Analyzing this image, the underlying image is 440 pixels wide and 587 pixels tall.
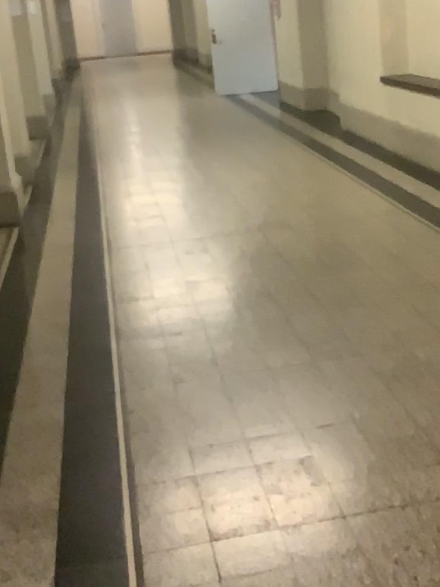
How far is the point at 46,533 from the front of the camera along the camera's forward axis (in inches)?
118

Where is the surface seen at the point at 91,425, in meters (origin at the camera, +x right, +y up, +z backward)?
(-0.47, -0.49, -3.65)

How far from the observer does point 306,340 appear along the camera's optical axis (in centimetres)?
426

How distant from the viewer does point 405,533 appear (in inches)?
108

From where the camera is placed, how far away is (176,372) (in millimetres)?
4047

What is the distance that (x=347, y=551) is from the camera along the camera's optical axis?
2.70 meters

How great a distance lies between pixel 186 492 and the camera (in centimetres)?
309

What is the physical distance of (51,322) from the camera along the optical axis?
189 inches

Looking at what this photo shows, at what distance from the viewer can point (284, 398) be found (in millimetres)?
3692

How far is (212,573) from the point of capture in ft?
8.75
